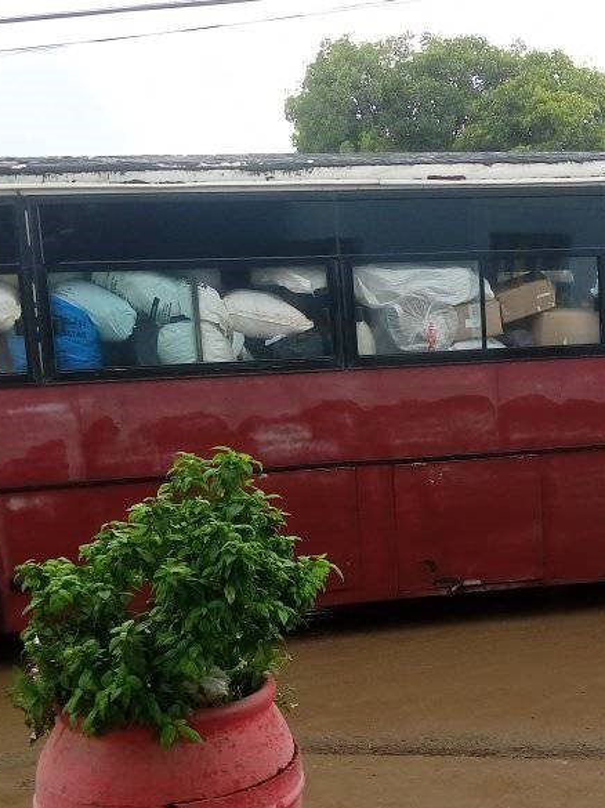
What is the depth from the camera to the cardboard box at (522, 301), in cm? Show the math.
Edge pixels: (498, 307), (555, 290)
Actual span parallel to the image plane ≈ 36.1 cm
Span in the image = √((555 − 498)² + (307 − 290)²) = 59 px
Focal length ≈ 1080 px
Distance = focal length × actual span ÷ span in the image = 1080 × 36.1 ÷ 59 = 660.8 cm
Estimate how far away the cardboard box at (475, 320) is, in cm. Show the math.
Edge pixels: (455, 322), (503, 322)
Actual span parallel to the image plane ≈ 29.1 cm
Span in the image = 503 − 455 = 48 px
Distance = focal length × actual span ÷ span in the image = 1080 × 29.1 ÷ 48 = 654.8 cm
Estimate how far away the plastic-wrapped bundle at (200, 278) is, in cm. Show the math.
Edge pixels: (179, 272), (220, 280)
Actual span parallel to the image plane ≈ 23.9 cm
Span in the image = √((220 − 179)² + (280 − 272)²) = 42 px
Distance = focal length × actual span ÷ span in the image = 1080 × 23.9 ÷ 42 = 614.6 cm
